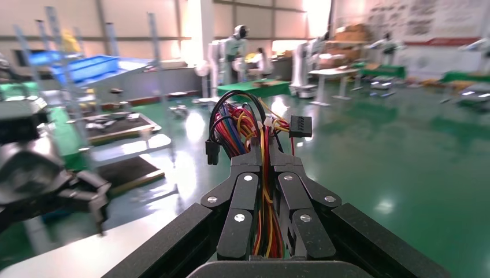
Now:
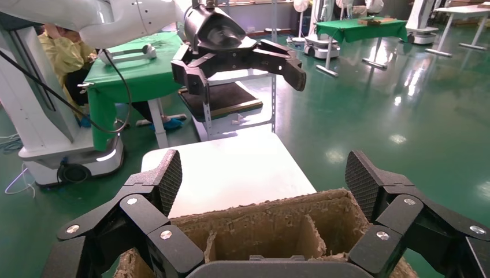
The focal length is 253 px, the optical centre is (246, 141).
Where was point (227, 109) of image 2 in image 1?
[127, 185]
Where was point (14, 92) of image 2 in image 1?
out of view
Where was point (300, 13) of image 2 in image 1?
[202, 77]
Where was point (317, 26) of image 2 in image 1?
[218, 89]
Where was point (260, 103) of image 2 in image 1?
[163, 174]
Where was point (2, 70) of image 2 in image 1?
out of view
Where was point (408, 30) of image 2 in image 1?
[294, 88]
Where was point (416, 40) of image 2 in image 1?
[301, 95]
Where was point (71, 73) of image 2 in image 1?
out of view
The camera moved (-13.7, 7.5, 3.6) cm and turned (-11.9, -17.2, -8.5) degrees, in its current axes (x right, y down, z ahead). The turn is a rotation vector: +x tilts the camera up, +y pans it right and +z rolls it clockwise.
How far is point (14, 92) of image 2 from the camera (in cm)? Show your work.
Same point in image 1: out of view, so can't triangulate
Depth by eye ≈ 148.7 cm
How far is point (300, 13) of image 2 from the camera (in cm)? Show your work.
Same point in image 1: (202, 77)
Lens distortion: small
Corrected for the turn = (202, 77) rotated by (11.9, 17.2, 8.5) degrees = (293, 16)
Disparity in x = 293 - 300 = -7 px, too small to triangulate
Depth by eye ≈ 576.0 cm
